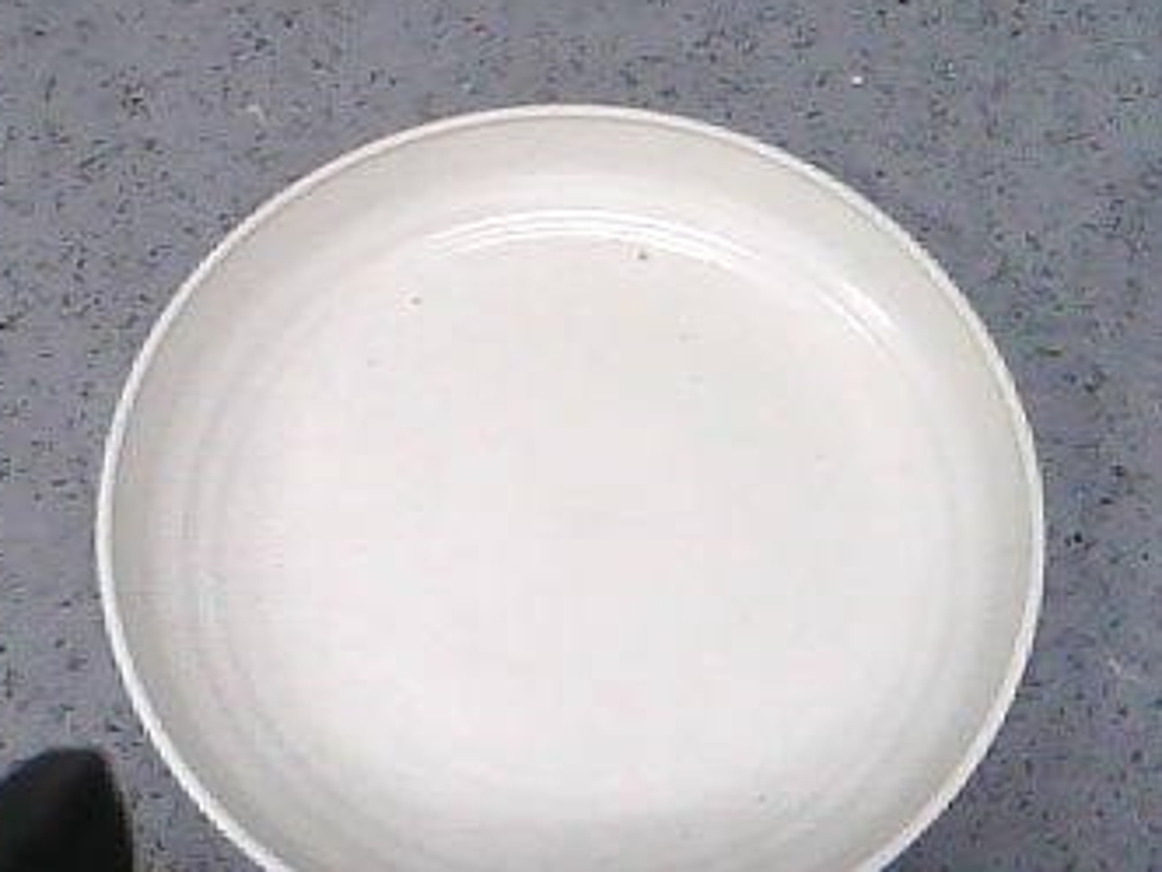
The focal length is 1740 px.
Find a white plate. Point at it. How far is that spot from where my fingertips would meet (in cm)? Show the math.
Where the fingertips would meet: pixel (695, 843), depth: about 12.0 cm
White plate: pixel (572, 492), depth: about 37.8 cm
Ahead = object depth - fingertip depth = 37.8 - 12.0 = 25.8 cm
Right of the fingertips: about -2.6 cm
Down from the fingertips: about -1.2 cm
Distance = sqrt(ahead^2 + right^2 + down^2) = sqrt(25.8^2 + (-2.6)^2 + (-1.2)^2) = 26.0 cm
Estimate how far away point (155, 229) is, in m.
0.41
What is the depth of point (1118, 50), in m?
0.47
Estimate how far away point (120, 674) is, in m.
0.36
